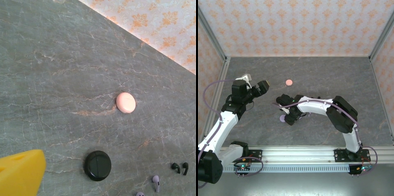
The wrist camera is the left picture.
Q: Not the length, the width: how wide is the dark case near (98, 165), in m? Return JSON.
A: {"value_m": 0.048}
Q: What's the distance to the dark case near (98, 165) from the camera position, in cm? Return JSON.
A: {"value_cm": 26.9}
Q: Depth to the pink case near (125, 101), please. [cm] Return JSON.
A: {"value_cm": 36.2}
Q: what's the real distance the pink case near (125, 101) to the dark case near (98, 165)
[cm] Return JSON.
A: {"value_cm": 14.9}
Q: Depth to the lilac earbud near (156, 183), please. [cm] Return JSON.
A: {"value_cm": 34.1}
